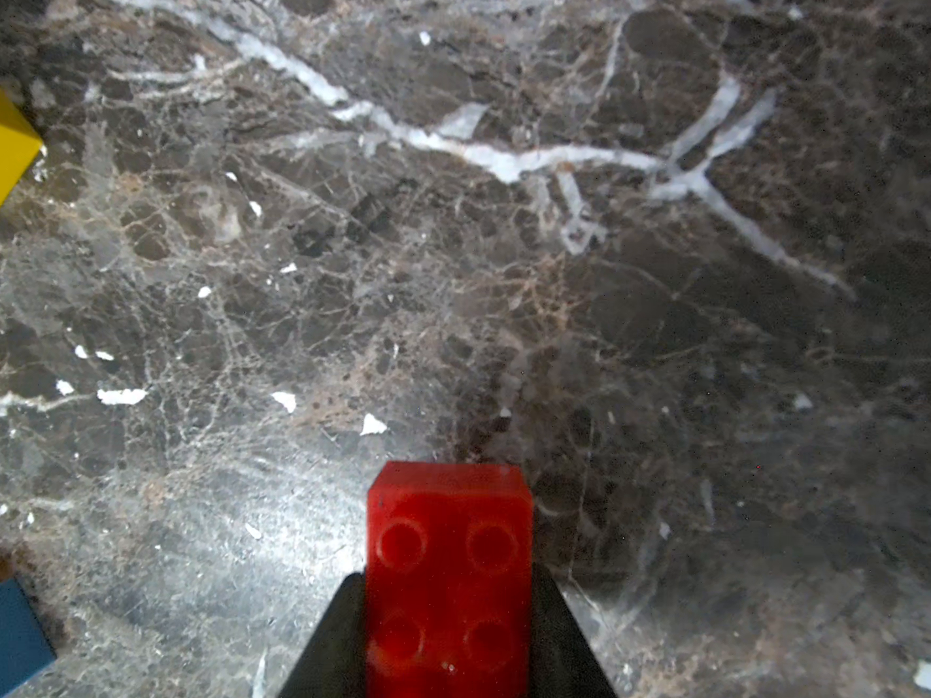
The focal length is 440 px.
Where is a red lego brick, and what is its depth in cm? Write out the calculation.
Pixel: (449, 515)
Endpoints: (366, 592), (529, 596)
Span in the image = sqrt((529 - 366)^2 + (596 - 592)^2) = 163 px
True span: about 3.0 cm
Depth = focal length * true span / span in the image = 440 * 3.0 / 163 = 8.1 cm
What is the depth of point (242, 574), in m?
0.139
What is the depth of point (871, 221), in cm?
10.5
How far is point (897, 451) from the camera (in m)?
0.106
